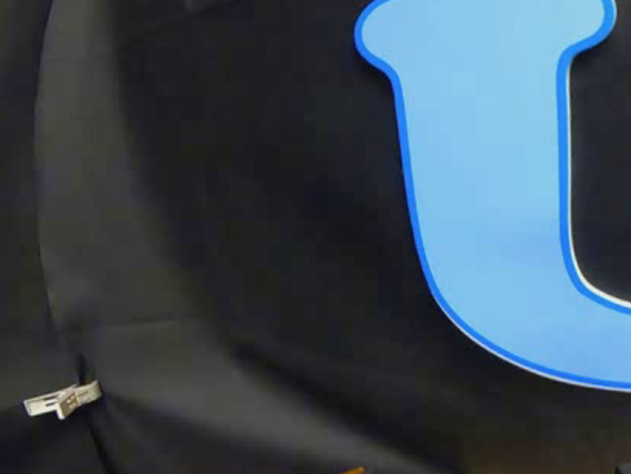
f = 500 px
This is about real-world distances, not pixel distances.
> I'd like to know the distance between the spot at pixel column 395, row 91 and the spot at pixel column 204, row 292. A rough figure will do.
38 centimetres
> I'm trying to figure out how much farther back the spot at pixel column 378, row 311 is than the spot at pixel column 395, row 91. Any idea? A rough figure will do.
9 centimetres
> Using depth, how far is the spot at pixel column 116, row 176 from the spot at pixel column 131, row 93? A rough figure will do.
11 centimetres
> Estimate the true distance between the spot at pixel column 378, row 311 and the spot at pixel column 404, row 331. A rough figure will do.
3 centimetres
> The spot at pixel column 404, row 331 — depth? A rough figure will do.
39 centimetres
